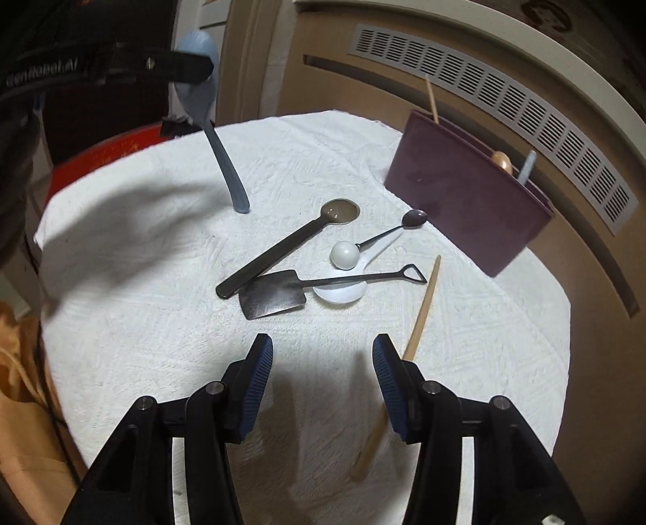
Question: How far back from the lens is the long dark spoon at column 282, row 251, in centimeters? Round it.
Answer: Maybe 19 centimeters.

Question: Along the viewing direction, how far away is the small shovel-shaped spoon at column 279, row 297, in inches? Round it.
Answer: It's about 6 inches away.

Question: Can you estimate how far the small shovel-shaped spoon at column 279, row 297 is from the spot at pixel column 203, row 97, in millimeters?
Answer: roughly 139 millimeters

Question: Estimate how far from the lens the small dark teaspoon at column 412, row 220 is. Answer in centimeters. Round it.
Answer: Looks like 25 centimeters.

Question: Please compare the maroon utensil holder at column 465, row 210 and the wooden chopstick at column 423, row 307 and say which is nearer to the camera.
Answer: I'd say the wooden chopstick.

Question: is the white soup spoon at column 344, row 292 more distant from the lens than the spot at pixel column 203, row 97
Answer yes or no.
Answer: Yes

